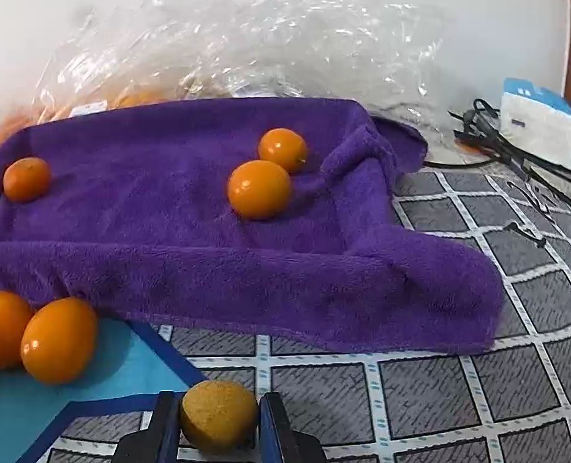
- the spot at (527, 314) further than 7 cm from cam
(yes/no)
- yes
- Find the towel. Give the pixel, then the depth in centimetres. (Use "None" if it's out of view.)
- (188, 234), 20 cm
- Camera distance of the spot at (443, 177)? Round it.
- ~25 cm
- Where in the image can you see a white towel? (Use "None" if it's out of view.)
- None
